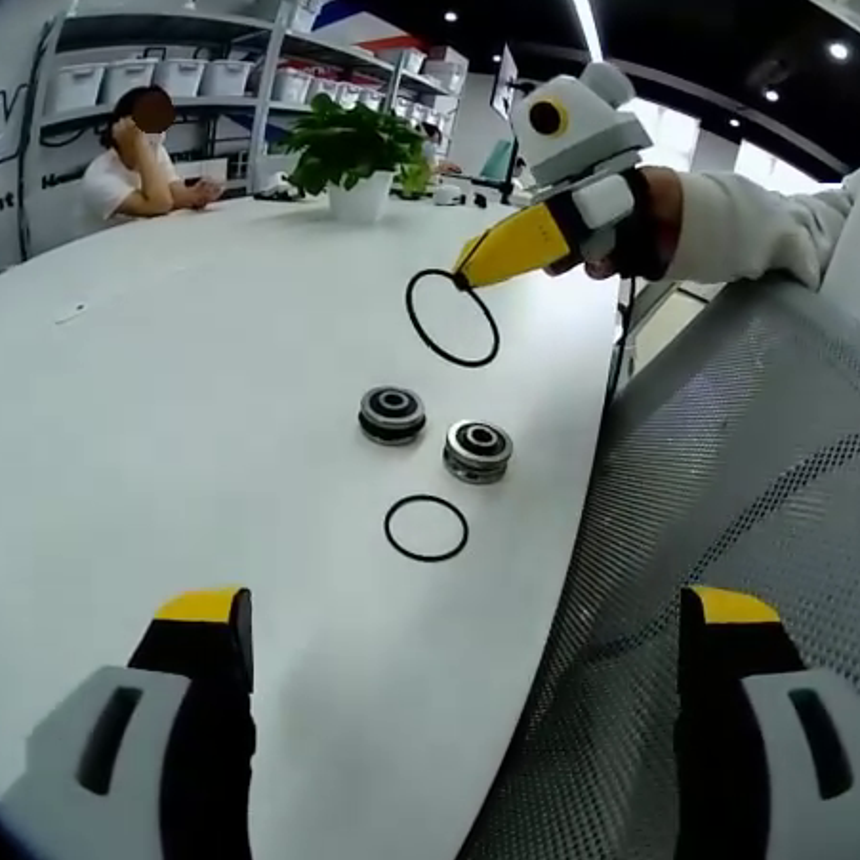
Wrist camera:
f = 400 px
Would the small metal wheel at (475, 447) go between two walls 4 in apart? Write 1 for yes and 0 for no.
1
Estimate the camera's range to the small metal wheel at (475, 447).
9.5 in
